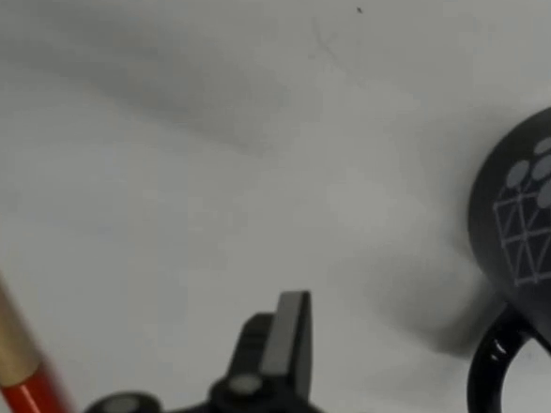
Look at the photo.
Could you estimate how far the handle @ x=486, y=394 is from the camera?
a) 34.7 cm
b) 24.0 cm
b) 24.0 cm
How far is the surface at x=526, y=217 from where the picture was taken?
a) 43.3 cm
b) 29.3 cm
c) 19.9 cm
c) 19.9 cm
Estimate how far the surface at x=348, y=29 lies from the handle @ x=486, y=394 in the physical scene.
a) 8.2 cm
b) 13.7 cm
b) 13.7 cm
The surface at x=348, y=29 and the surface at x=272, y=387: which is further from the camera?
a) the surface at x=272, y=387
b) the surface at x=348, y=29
b) the surface at x=348, y=29
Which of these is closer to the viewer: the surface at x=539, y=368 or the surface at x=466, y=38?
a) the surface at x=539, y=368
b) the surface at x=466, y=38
b) the surface at x=466, y=38
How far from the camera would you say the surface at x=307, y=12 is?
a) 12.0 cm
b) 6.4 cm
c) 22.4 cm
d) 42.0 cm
c) 22.4 cm
